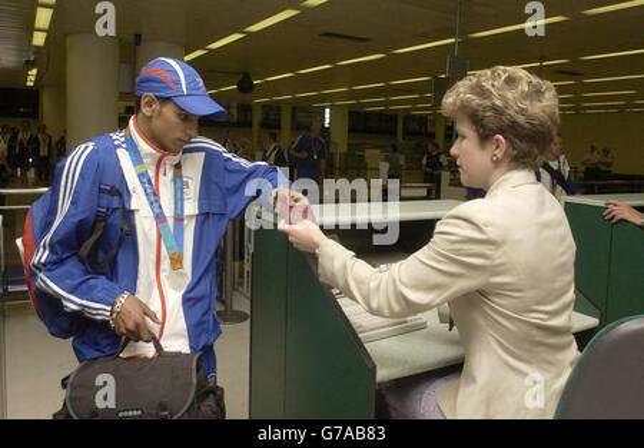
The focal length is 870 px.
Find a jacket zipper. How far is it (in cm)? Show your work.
Location: (159, 251)
Endpoints: (159, 158), (161, 338)
Apparent size = √((161 − 159)² + (338 − 158)²) = 180 px
Physical size ≈ 47.2 cm
Distance from the camera = focal length × physical size / apparent size = 870 × 47.2 / 180 = 228.1 cm
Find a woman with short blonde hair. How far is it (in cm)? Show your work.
Location: (483, 262)
Endpoints: (468, 417), (503, 67)
Apparent size = √((503 − 468)² + (417 − 67)²) = 352 px
Physical size ≈ 83.2 cm
Distance from the camera = focal length × physical size / apparent size = 870 × 83.2 / 352 = 205.6 cm
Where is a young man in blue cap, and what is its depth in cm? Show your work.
Location: (146, 224)
Endpoints: (112, 352), (186, 66)
Apparent size = √((186 − 112)² + (352 − 66)²) = 295 px
Physical size ≈ 77.4 cm
Distance from the camera = focal length × physical size / apparent size = 870 × 77.4 / 295 = 228.3 cm
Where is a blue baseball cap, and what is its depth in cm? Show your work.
Location: (178, 86)
Endpoints: (143, 67), (225, 113)
Apparent size = √((225 − 143)² + (113 − 67)²) = 94 px
Physical size ≈ 24.5 cm
Distance from the camera = focal length × physical size / apparent size = 870 × 24.5 / 94 = 226.8 cm
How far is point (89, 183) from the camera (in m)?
2.177
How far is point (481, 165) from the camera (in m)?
2.139
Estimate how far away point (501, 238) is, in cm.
197.5
